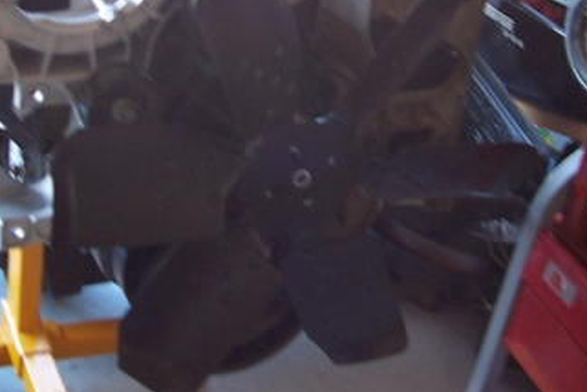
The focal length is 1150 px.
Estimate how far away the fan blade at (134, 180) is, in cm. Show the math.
Endpoints: (51, 171), (241, 167)
True size: about 16.2 cm
Apparent size = sqrt((241 - 51)^2 + (171 - 167)^2) = 190 px
Distance from the camera = focal length * true size / apparent size = 1150 * 16.2 / 190 = 98.1 cm
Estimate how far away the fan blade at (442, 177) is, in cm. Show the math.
Endpoints: (365, 177), (544, 169)
True size: about 17.7 cm
Apparent size = sqrt((544 - 365)^2 + (177 - 169)^2) = 179 px
Distance from the camera = focal length * true size / apparent size = 1150 * 17.7 / 179 = 113.7 cm
